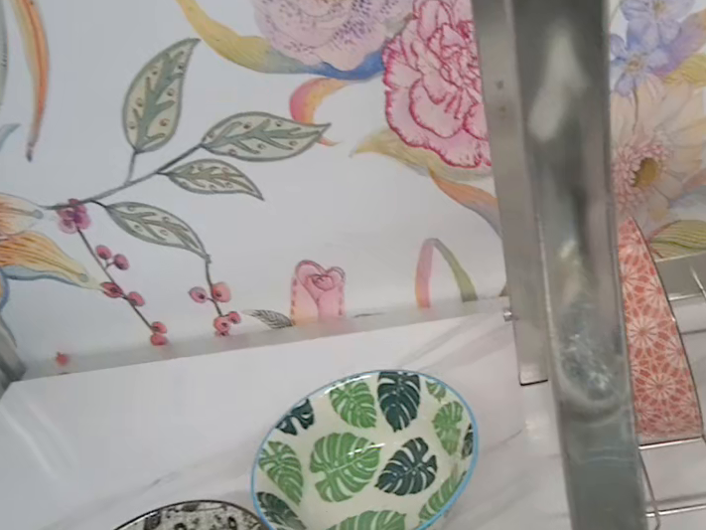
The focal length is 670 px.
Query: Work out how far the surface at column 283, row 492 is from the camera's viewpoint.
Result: About 36.9 cm
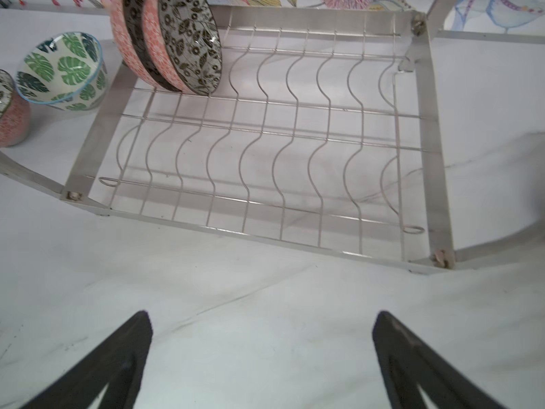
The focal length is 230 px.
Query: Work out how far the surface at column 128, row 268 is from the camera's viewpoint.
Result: About 26.4 cm
